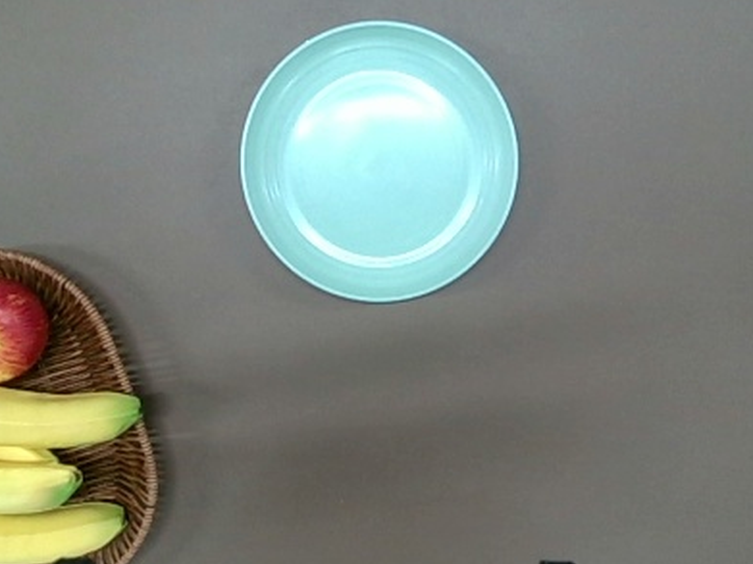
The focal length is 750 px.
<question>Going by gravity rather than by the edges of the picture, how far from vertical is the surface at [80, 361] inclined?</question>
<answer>75°</answer>
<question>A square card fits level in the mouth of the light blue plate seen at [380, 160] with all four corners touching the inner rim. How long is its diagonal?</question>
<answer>184 mm</answer>
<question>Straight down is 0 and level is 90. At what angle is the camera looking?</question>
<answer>7°</answer>
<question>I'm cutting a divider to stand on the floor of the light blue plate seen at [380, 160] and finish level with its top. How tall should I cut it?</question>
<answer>16 mm</answer>
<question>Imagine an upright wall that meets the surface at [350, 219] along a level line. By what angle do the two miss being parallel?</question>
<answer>88°</answer>
